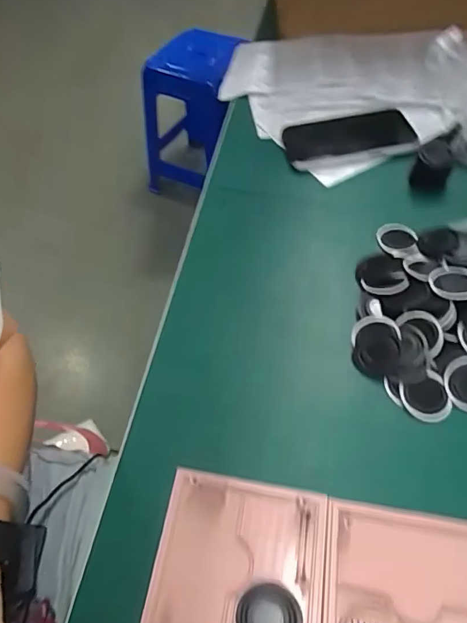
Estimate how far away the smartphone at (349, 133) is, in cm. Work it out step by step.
Edge pixels: (282, 143), (413, 130)
Actual span parallel to the image plane ~ 15.8 cm
Apparent span = sqrt((413 - 282)**2 + (143 - 130)**2) = 132 px
Focal length ~ 440 px
Distance from the camera = focal length * actual span / apparent span = 440 * 15.8 / 132 = 52.7 cm
